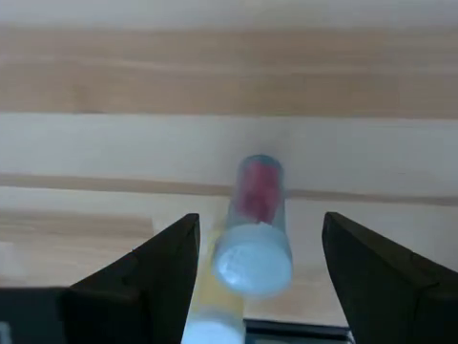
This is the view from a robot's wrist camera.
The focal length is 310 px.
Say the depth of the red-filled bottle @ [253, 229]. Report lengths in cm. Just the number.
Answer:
9.7
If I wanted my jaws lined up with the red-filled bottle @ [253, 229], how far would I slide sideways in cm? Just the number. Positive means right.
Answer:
-0.4
